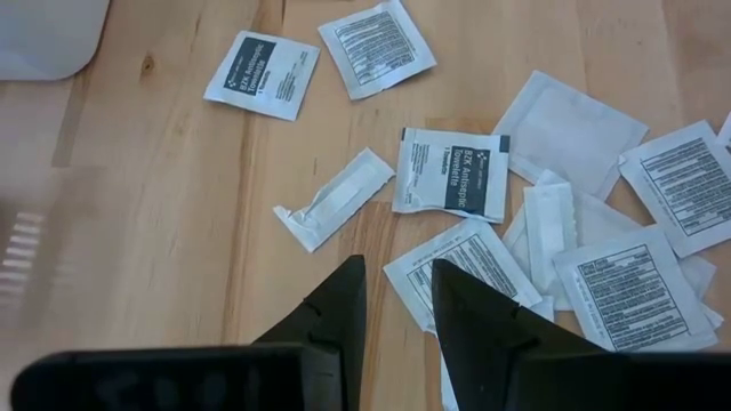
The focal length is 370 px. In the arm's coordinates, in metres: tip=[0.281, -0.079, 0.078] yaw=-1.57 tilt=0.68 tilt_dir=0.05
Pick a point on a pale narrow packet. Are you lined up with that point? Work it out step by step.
Pale narrow packet: pixel (313, 223)
Going straight down, the gripper lands at: (396, 297)
Offset right in the picture ~ -0.042 m
Offset up in the picture ~ 0.037 m
Picture right, in the arm's axes = (cos(yaw), sin(yaw)) = (cos(-1.57), sin(-1.57)) = (0.001, -1.000)
Picture up, in the arm's axes = (-sin(yaw), cos(yaw)) = (1.000, 0.001)
Move = offset right * picture right + offset up * picture up = -0.042 * (0.001, -1.000) + 0.037 * (1.000, 0.001) = (0.037, 0.042) m
New position = tip + move = (0.281, -0.079) + (0.037, 0.042) = (0.318, -0.037) m
Length of the move = sqrt(0.037**2 + 0.042**2) = 0.056 m
Lined up (within 0.02 m)? 0.056 >= 0.02, so no
